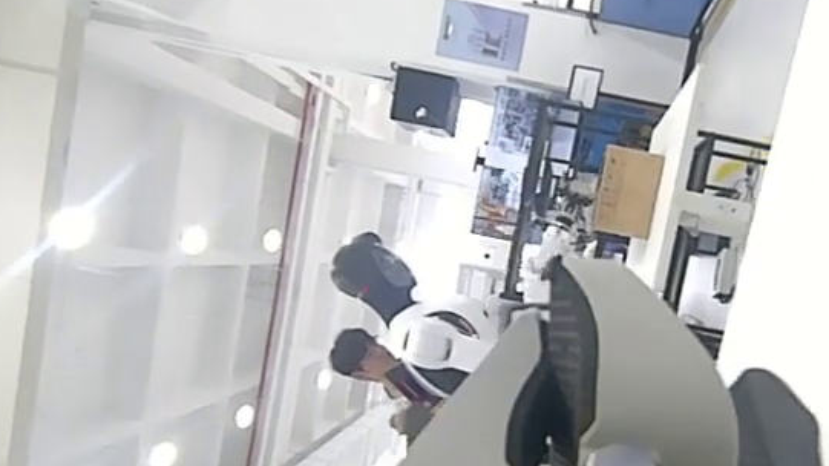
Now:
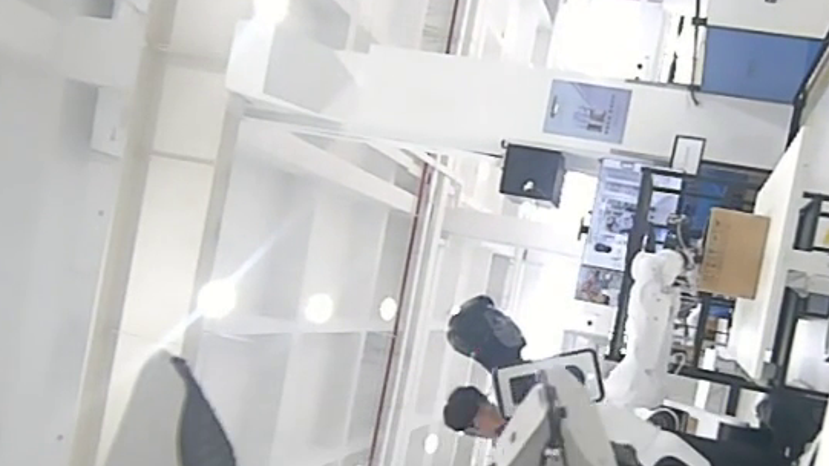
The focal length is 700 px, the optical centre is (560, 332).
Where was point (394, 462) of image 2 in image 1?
[285, 400]
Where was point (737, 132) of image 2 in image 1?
[635, 65]
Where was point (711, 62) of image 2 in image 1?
out of view
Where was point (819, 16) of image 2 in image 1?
out of view
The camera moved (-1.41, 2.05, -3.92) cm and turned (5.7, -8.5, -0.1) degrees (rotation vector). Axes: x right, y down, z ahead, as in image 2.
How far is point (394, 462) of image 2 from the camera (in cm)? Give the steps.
In image 1: (285, 400)
Lens distortion: small
With the camera's turn undone = (285, 400) rotated by (-5.7, 8.5, 0.1) degrees = (396, 466)
Disparity in y = 466 − 462 = 4 px, too small to triangulate
Depth ≈ 562.1 cm
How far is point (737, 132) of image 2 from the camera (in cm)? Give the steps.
In image 1: (635, 65)
Lens distortion: small
With the camera's turn undone = (635, 65) rotated by (-5.7, 8.5, 0.1) degrees = (739, 136)
Disparity in y = 136 − 132 = 4 px, too small to triangulate
Depth ≈ 439.2 cm
